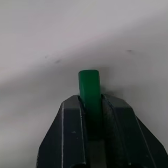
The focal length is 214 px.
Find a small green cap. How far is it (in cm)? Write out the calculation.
Pixel: (89, 89)
Opposite edges: (88, 70), (94, 137)
Size in the image = √((94 − 88)² + (137 − 70)²) = 67 px
Physical size ≈ 3.1 cm
Depth = focal length × physical size ÷ size in the image = 214 × 3.1 ÷ 67 = 9.9 cm
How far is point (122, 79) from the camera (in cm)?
11.0
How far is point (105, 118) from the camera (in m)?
0.085
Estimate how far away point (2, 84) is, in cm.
11.0
